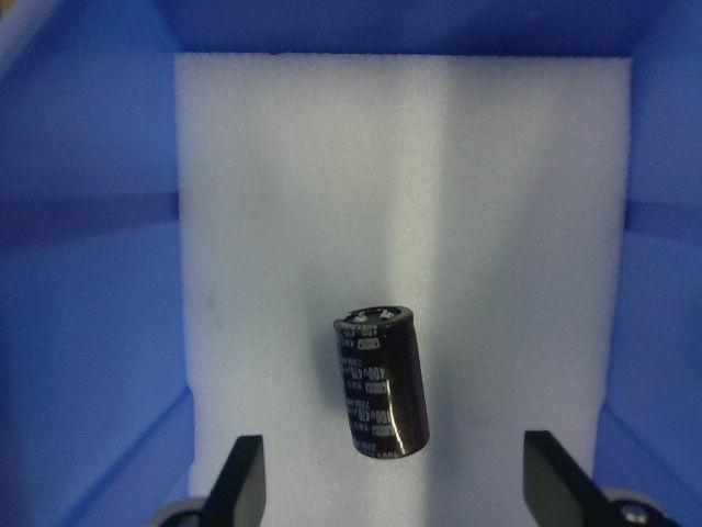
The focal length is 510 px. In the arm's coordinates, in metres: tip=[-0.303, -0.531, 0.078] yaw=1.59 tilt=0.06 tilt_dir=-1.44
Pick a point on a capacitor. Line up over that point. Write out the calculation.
Capacitor: pixel (376, 337)
Where the gripper would land: (390, 415)
Error right in the image ≈ -0.004 m
Error up in the image ≈ 0.030 m
Image right, in the arm's axes = (cos(yaw), sin(yaw)) = (cos(1.59), sin(1.59)) = (-0.019, 1.000)
Image up, in the arm's axes = (-sin(yaw), cos(yaw)) = (-1.000, -0.019)
Move = error right * image right + error up * image up = -0.004 * (-0.019, 1.000) + 0.030 * (-1.000, -0.019) = (-0.030, -0.005) m
Goal = tip + move = (-0.303, -0.531) + (-0.030, -0.005) = (-0.333, -0.536) m
Length of the move = sqrt((-0.030)^2 + (-0.005)^2) = 0.030 m
Lined up to begin with (within 0.02 m)? 0.030 >= 0.02, so no
